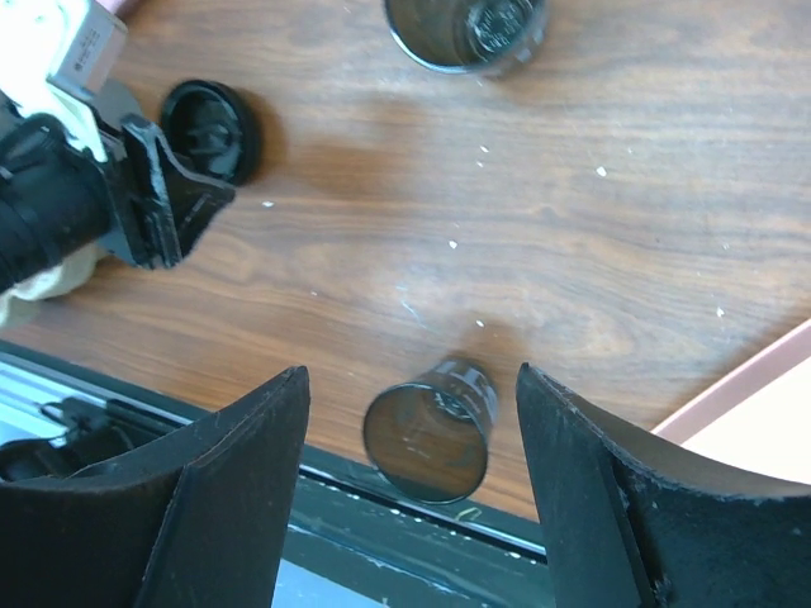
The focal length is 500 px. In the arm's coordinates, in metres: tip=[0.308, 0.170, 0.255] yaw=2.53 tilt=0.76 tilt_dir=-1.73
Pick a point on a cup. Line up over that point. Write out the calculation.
Cup: pixel (428, 424)
Going straight down, the gripper lands at: (537, 273)
Gap right in the picture ≈ -0.056 m
Gap up in the picture ≈ -0.099 m
Picture right, in the arm's axes = (cos(yaw), sin(yaw)) = (cos(2.53), sin(2.53)) = (-0.819, 0.574)
Picture up, in the arm's axes = (-sin(yaw), cos(yaw)) = (-0.574, -0.819)
Move = gap right · picture right + gap up · picture up = -0.056 · (-0.819, 0.574) + (-0.099) · (-0.574, -0.819) = (0.103, 0.049) m
Goal = tip + move = (0.308, 0.170) + (0.103, 0.049) = (0.411, 0.219) m
Length of the move = √(0.103² + 0.049²) = 0.114 m
Lined up already (within 0.02 m)? 0.114 ≥ 0.02, so no
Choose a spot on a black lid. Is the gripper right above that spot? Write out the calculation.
Black lid: pixel (209, 126)
Going straight down, the gripper lands at: (537, 273)
Gap right in the picture ≈ -0.276 m
Gap up in the picture ≈ 0.114 m
Picture right, in the arm's axes = (cos(yaw), sin(yaw)) = (cos(2.53), sin(2.53)) = (-0.819, 0.574)
Picture up, in the arm's axes = (-sin(yaw), cos(yaw)) = (-0.574, -0.819)
Move = gap right · picture right + gap up · picture up = -0.276 · (-0.819, 0.574) + 0.114 · (-0.574, -0.819) = (0.161, -0.252) m
Goal = tip + move = (0.308, 0.170) + (0.161, -0.252) = (0.469, -0.082) m
Length of the move = √(0.161² + (-0.252)²) = 0.299 m
Lined up (within 0.02 m)? 0.299 ≥ 0.02, so no
